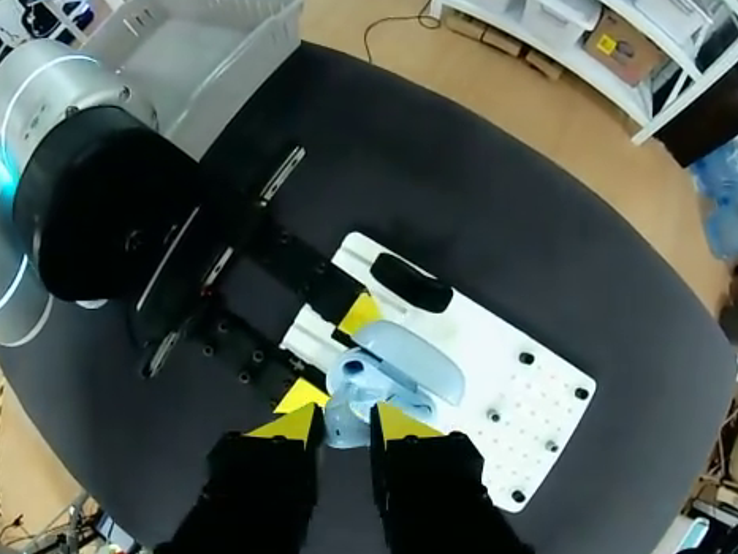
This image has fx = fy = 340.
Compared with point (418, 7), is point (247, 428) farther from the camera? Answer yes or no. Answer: No
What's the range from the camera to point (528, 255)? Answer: 30.4cm
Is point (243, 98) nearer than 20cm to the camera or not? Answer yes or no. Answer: No
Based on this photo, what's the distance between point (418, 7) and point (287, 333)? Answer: 172.0cm
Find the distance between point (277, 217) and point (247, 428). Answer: 20.3cm
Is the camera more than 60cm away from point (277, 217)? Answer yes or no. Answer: No
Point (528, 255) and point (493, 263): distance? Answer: 4.0cm
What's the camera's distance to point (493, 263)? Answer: 30.3cm
